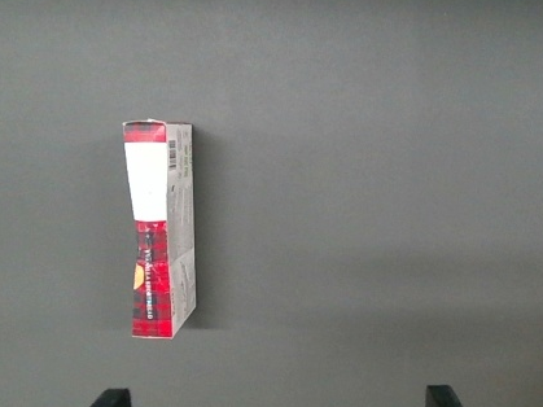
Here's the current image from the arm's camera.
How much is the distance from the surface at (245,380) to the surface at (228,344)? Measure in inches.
1.9in.
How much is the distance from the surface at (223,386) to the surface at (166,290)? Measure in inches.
6.9in.
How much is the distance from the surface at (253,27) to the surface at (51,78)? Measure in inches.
8.5in.
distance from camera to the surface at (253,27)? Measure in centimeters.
52.3cm.
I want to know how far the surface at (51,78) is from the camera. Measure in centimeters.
54.5cm.
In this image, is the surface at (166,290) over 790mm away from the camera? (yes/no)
No.
